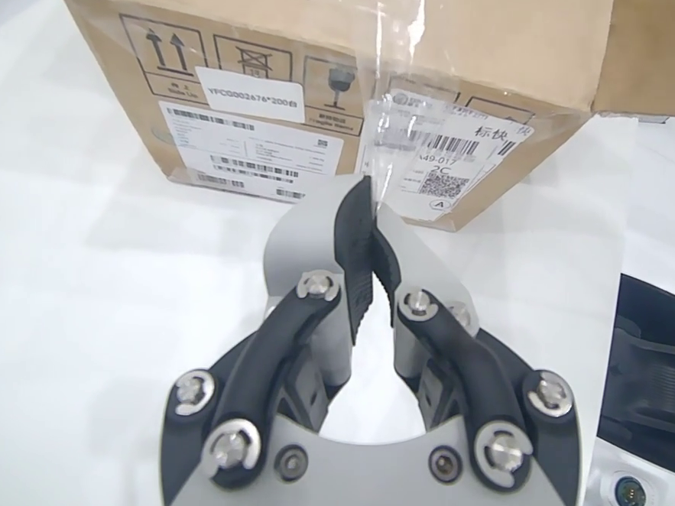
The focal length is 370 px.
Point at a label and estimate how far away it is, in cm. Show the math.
Pixel: (239, 154)
Opposite edges: (174, 141), (334, 173)
Size in the image = √((334 − 174)² + (173 − 141)²) = 163 px
True size ≈ 10.3 cm
Depth = focal length × true size / size in the image = 370 × 10.3 / 163 = 23.4 cm
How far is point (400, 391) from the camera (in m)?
0.251
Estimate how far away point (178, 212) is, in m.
0.270
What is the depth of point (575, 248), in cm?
33.1
